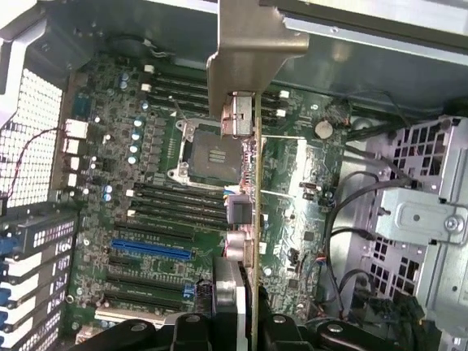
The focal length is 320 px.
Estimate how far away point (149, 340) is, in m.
0.097
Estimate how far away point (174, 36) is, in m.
0.275
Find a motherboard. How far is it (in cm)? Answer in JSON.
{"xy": [159, 175], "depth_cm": 36.0}
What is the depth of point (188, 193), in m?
0.361
